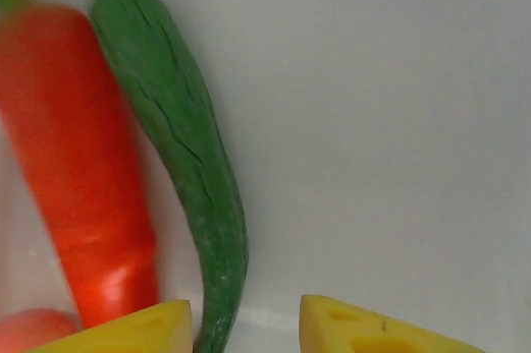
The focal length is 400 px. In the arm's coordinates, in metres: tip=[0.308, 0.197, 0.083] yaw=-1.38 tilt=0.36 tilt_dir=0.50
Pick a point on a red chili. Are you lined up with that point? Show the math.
Red chili: at (77, 156)
Going straight down, the gripper lands at: (262, 240)
Gap right in the picture ≈ -0.056 m
Gap up in the picture ≈ 0.036 m
Picture right, in the arm's axes = (cos(yaw), sin(yaw)) = (cos(-1.38), sin(-1.38)) = (0.190, -0.982)
Picture up, in the arm's axes = (-sin(yaw), cos(yaw)) = (0.982, 0.190)
Move = gap right · picture right + gap up · picture up = -0.056 · (0.190, -0.982) + 0.036 · (0.982, 0.190) = (0.025, 0.062) m
Target = tip + move = (0.308, 0.197) + (0.025, 0.062) = (0.333, 0.259) m
Distance to move = √(0.025² + 0.062²) = 0.067 m
Lined up (within 0.02 m)? 0.067 ≥ 0.02, so no
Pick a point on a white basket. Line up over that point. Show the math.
White basket: at (404, 74)
Going straight down, the gripper lands at: (262, 240)
Gap right in the picture ≈ 0.051 m
Gap up in the picture ≈ 0.063 m
Picture right, in the arm's axes = (cos(yaw), sin(yaw)) = (cos(-1.38), sin(-1.38)) = (0.190, -0.982)
Picture up, in the arm's axes = (-sin(yaw), cos(yaw)) = (0.982, 0.190)
Move = gap right · picture right + gap up · picture up = 0.051 · (0.190, -0.982) + 0.063 · (0.982, 0.190) = (0.072, -0.038) m
Target = tip + move = (0.308, 0.197) + (0.072, -0.038) = (0.380, 0.159) m
Distance to move = √(0.072² + (-0.038)²) = 0.081 m
Already lined up (within 0.02 m)? 0.081 ≥ 0.02, so no
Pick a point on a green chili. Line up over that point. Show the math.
Green chili: at (184, 145)
Going straight down, the gripper lands at: (262, 240)
Gap right in the picture ≈ -0.023 m
Gap up in the picture ≈ 0.039 m
Picture right, in the arm's axes = (cos(yaw), sin(yaw)) = (cos(-1.38), sin(-1.38)) = (0.190, -0.982)
Picture up, in the arm's axes = (-sin(yaw), cos(yaw)) = (0.982, 0.190)
Move = gap right · picture right + gap up · picture up = -0.023 · (0.190, -0.982) + 0.039 · (0.982, 0.190) = (0.034, 0.030) m
Target = tip + move = (0.308, 0.197) + (0.034, 0.030) = (0.342, 0.227) m
Distance to move = √(0.034² + 0.030²) = 0.045 m
Already lined up (within 0.02 m)? 0.045 ≥ 0.02, so no
